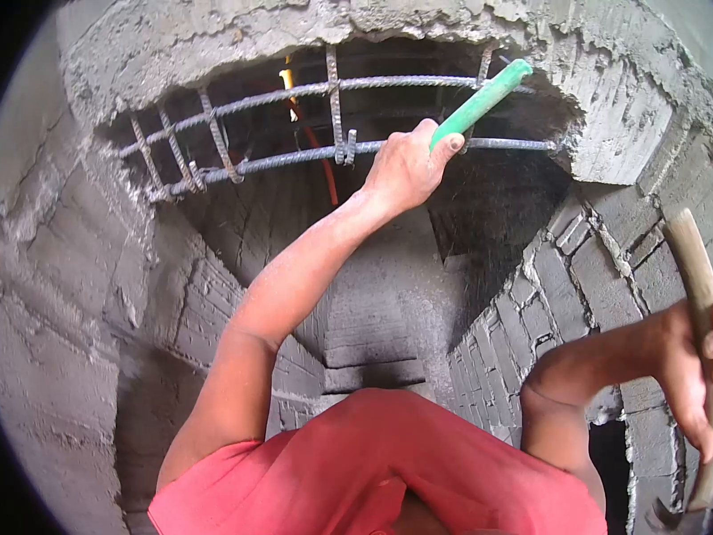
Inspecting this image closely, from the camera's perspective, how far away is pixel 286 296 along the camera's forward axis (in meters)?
0.31

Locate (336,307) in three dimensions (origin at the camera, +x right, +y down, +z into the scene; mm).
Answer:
(-201, 388, 2636)

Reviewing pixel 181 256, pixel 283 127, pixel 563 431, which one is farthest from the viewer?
pixel 283 127

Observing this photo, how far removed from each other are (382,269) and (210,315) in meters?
2.69

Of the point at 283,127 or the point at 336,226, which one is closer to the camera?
the point at 336,226

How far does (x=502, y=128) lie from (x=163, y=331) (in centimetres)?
96.5

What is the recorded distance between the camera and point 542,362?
295 mm

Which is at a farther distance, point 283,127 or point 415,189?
point 283,127

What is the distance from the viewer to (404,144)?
28.5 cm

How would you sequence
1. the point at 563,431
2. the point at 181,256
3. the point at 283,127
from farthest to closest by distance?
the point at 283,127
the point at 181,256
the point at 563,431

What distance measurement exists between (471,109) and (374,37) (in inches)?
5.31

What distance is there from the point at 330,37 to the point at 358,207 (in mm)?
194

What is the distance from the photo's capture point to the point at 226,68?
0.21m

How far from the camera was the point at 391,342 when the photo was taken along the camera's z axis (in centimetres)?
215.2

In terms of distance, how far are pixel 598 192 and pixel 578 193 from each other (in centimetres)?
8.6

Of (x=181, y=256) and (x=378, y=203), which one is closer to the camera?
(x=378, y=203)

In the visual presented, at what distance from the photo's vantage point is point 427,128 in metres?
0.28

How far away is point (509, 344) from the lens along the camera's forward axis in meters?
1.23

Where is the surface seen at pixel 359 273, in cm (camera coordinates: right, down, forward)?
(3.0, 6.5, 317.4)

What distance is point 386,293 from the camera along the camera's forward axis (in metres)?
2.90

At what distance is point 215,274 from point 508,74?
71.4 cm

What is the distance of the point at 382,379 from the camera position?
5.766ft

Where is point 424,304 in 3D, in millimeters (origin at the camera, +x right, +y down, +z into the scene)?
(718, 398, 2839)
